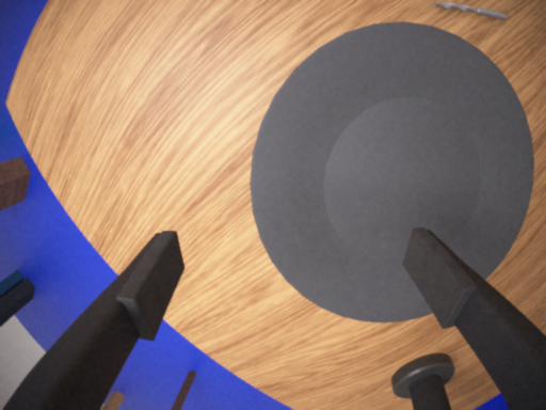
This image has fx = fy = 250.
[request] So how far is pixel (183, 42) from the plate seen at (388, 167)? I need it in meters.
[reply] My estimate is 0.19 m.
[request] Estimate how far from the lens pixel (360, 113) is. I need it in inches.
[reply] Maybe 6 in.
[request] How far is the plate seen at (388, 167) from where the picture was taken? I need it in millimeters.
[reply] I'd estimate 173 mm.
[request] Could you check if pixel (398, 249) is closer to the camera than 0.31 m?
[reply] Yes.
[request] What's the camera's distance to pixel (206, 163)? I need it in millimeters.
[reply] I'd estimate 198 mm.
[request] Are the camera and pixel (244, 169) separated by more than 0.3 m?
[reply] No.
